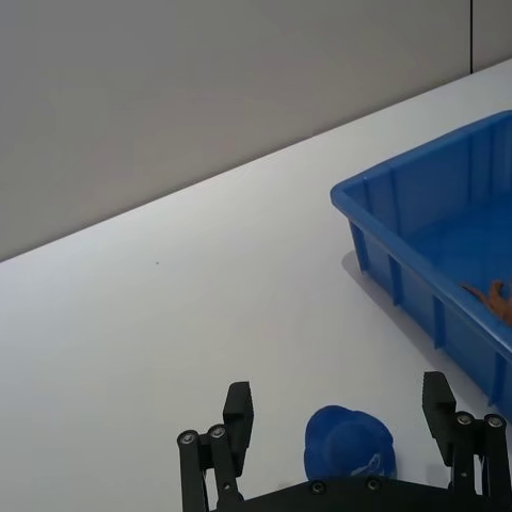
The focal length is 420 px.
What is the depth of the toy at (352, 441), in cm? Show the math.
Actual size ≈ 4.3 cm
Opposite edges: (304, 443), (393, 440)
Apparent size = √((393 − 304)² + (443 − 440)²) = 89 px
Depth = focal length × actual size ÷ apparent size = 420 × 4.3 ÷ 89 = 20.3 cm
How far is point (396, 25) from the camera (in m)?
0.54
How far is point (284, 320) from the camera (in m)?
0.31
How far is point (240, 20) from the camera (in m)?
0.46
